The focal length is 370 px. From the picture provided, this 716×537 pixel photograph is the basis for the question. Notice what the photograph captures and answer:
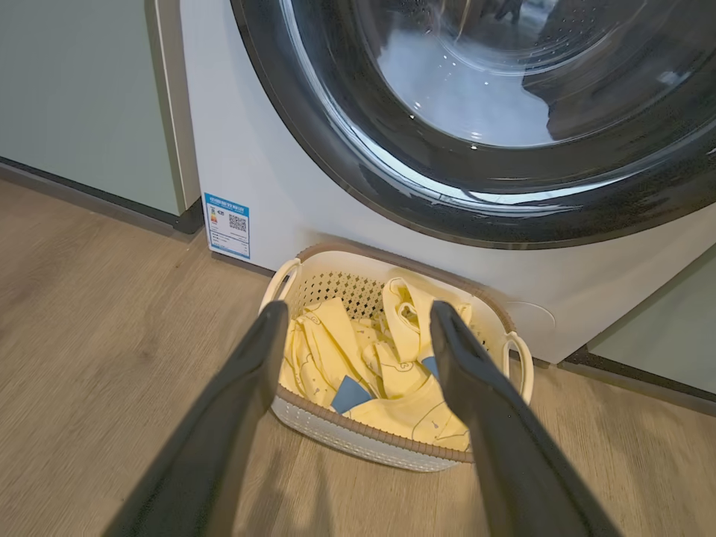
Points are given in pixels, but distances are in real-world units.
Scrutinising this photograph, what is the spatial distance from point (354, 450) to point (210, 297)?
321 millimetres

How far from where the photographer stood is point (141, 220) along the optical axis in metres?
0.66

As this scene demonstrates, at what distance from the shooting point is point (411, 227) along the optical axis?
411 mm

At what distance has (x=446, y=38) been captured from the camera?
0.32 meters

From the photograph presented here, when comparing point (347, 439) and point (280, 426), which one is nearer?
point (347, 439)

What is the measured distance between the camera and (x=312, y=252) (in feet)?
1.56

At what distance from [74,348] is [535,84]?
0.64 m

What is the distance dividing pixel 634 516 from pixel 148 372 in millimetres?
690

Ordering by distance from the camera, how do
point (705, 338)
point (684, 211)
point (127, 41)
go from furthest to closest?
point (705, 338) > point (127, 41) > point (684, 211)

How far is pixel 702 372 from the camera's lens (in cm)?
52.4

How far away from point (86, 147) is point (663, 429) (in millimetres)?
991

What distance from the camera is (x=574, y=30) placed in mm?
289

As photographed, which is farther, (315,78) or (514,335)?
(514,335)

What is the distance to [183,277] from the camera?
597 millimetres

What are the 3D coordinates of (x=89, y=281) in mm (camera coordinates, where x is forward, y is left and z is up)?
(564, 419, -21)

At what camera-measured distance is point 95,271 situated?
0.58 metres

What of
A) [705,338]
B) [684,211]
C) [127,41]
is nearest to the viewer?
[684,211]

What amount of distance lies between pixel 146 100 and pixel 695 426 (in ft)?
3.20

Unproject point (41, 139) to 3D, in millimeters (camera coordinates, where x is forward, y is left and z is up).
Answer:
(505, 455, 184)

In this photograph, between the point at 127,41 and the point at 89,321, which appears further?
the point at 89,321

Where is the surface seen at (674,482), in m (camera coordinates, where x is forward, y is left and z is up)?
(0.533, -0.480, -0.326)

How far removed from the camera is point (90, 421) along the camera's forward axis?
0.44 m

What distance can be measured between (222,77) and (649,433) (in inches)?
31.41
